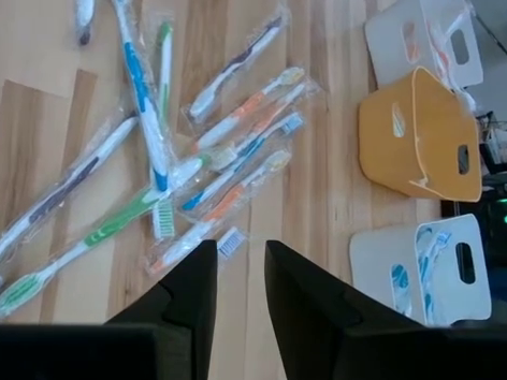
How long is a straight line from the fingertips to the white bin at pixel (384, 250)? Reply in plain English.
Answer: Approximately 0.339 meters.
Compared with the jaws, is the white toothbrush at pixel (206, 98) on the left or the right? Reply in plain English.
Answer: Left, that's it.
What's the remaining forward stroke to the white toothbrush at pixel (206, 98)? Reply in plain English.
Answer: That'd be 0.220 meters.
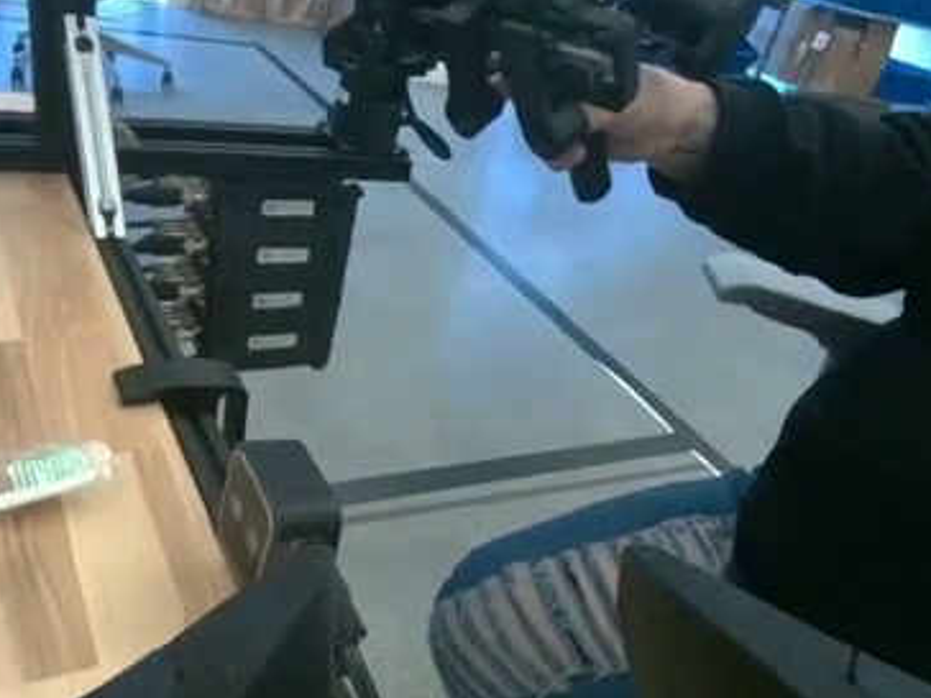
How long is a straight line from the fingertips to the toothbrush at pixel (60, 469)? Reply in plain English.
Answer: Approximately 0.279 meters.
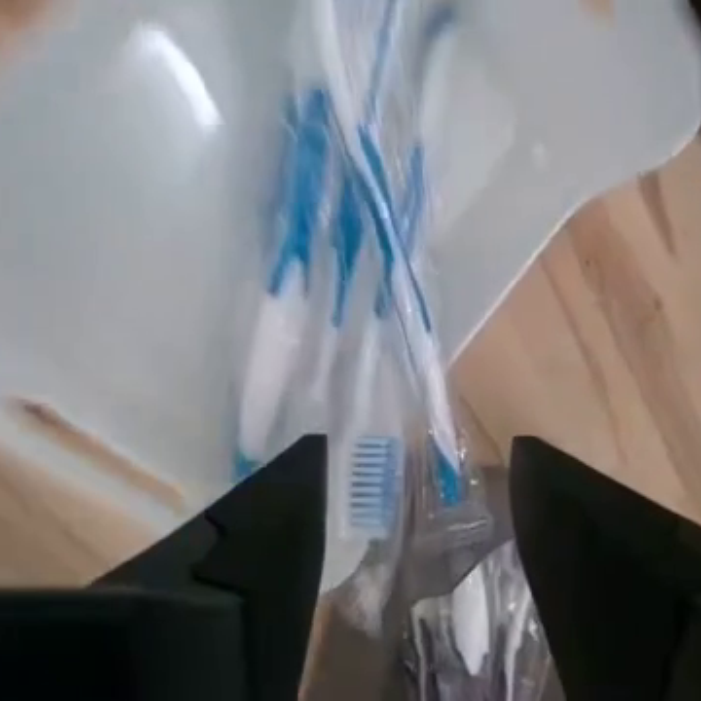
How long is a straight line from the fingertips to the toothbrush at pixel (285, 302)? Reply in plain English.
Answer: Approximately 0.086 meters.
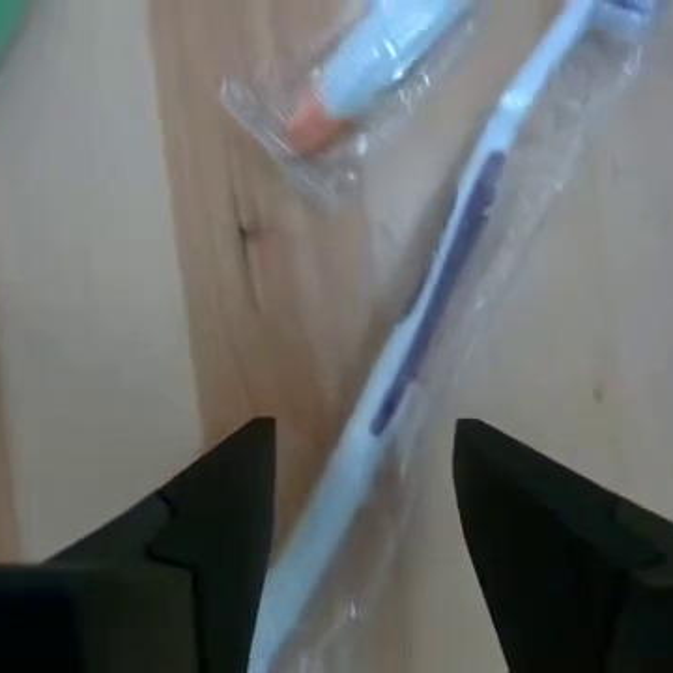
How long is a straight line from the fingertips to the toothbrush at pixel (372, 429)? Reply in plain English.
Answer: Approximately 0.005 meters.
